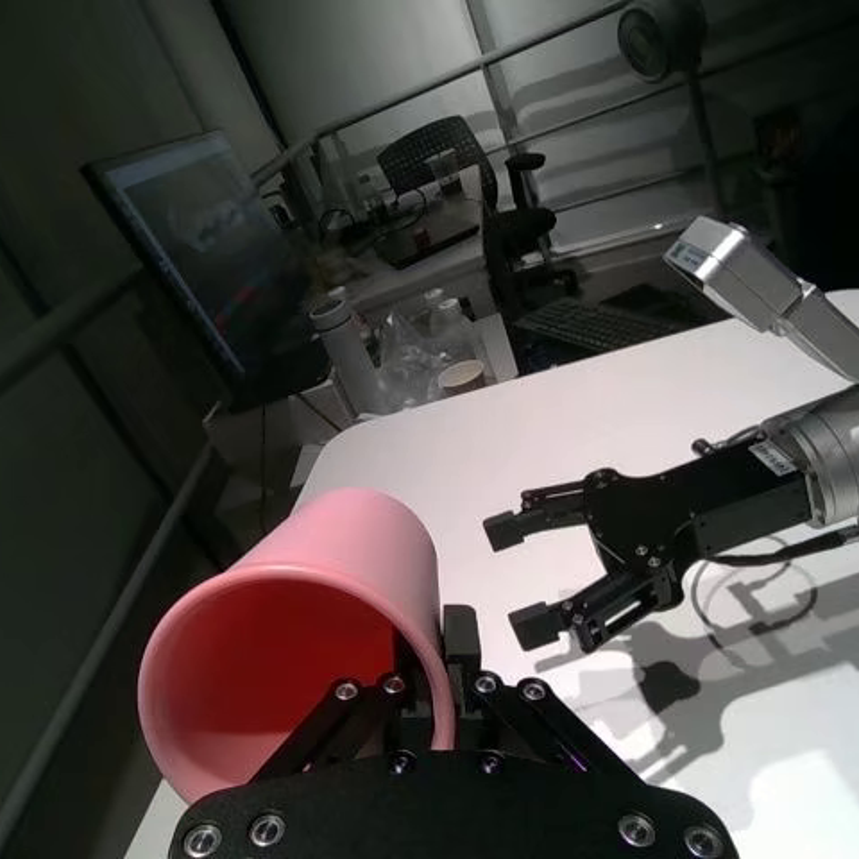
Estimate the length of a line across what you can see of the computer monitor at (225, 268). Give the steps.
Actual size ≈ 45.9 cm
Edge pixels: (150, 148), (301, 390)
Size in pixels = sqrt((301 - 150)^2 + (390 - 148)^2) = 285 px
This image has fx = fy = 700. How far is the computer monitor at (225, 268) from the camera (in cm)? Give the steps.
Depth = focal length * actual size / size in pixels = 700 * 45.9 / 285 = 112.7 cm
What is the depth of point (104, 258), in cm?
153.9
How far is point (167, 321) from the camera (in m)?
1.331
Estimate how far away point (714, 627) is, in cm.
41.6
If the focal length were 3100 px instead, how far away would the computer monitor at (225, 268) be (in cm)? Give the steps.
Depth = focal length * actual size / size in pixels = 3100 * 45.9 / 285 = 499.3 cm
